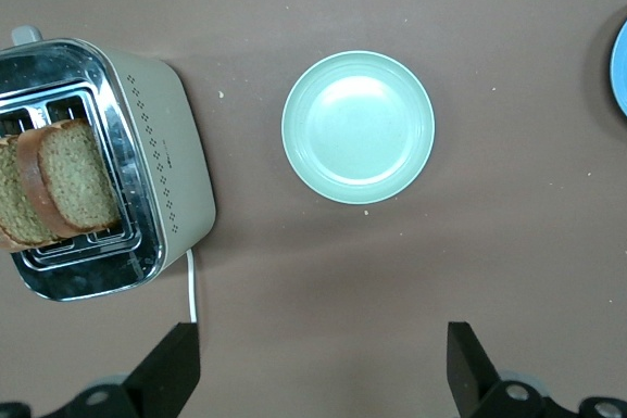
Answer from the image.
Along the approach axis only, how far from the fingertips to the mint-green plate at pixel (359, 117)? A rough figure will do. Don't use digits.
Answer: forty-one centimetres
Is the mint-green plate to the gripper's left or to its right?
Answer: right
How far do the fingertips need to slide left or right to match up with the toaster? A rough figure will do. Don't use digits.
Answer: twenty centimetres left
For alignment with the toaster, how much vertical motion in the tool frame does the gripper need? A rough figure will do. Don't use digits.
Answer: eleven centimetres up
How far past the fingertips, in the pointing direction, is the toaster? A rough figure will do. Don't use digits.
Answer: twenty-five centimetres
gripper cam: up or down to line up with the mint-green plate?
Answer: up
